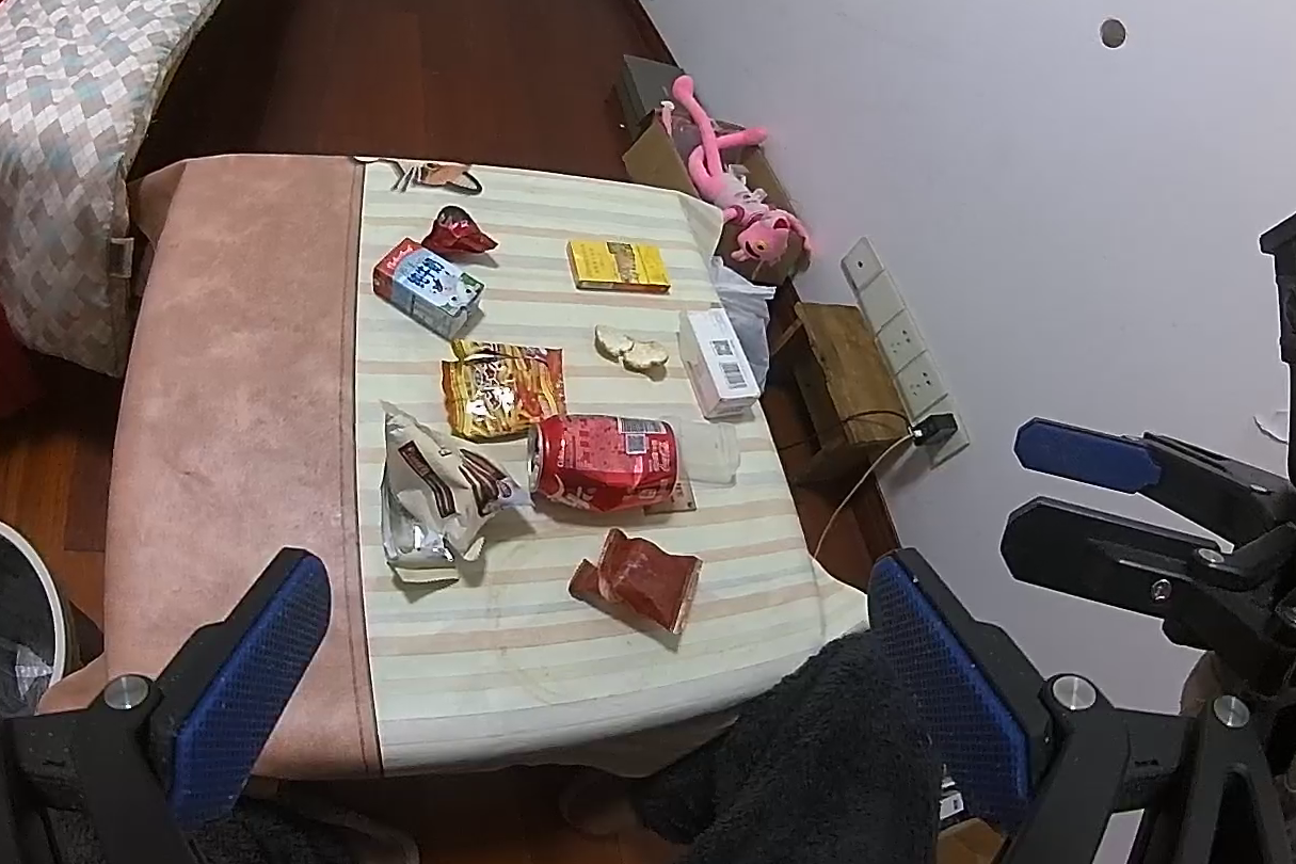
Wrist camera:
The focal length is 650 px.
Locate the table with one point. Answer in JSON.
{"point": [240, 385]}
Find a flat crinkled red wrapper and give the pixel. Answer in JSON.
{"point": [640, 577]}
